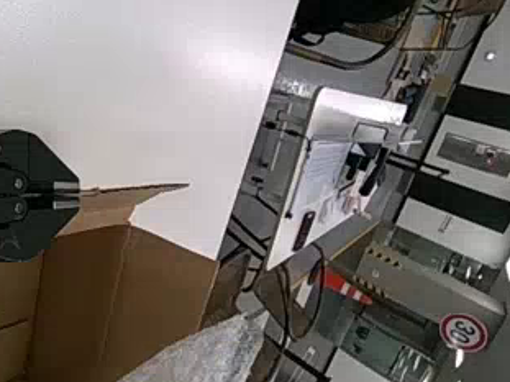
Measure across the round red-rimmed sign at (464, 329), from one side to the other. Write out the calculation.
True span ≈ 42.7 cm
Edge pixels: (464, 315), (464, 351)
Apparent span = 351 − 315 = 36 px
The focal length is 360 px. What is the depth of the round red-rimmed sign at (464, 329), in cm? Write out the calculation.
Depth = focal length × true span ÷ apparent span = 360 × 42.7 ÷ 36 = 427.0 cm
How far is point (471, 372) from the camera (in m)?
6.300
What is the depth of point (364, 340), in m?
8.394
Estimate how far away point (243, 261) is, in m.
1.699
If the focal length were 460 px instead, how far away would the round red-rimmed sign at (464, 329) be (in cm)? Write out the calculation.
Depth = focal length × true span ÷ apparent span = 460 × 42.7 ÷ 36 = 545.6 cm
